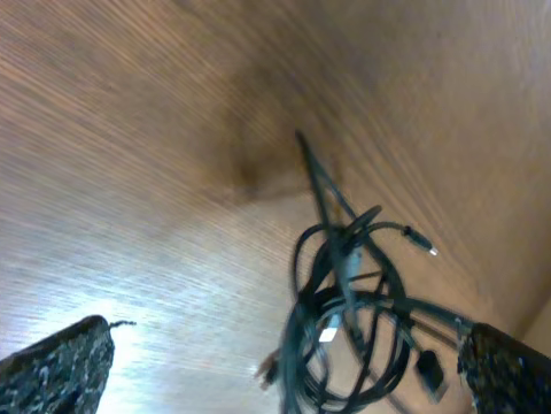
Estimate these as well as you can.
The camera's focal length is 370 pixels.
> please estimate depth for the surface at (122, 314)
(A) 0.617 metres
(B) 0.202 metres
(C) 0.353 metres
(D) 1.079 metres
B
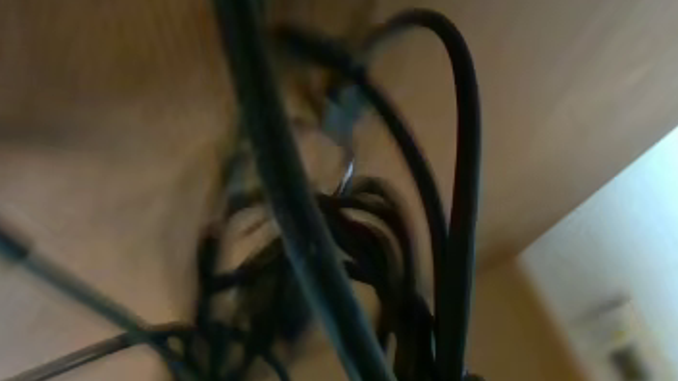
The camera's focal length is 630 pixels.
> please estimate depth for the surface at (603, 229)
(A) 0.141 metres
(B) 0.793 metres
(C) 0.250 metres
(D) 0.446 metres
B
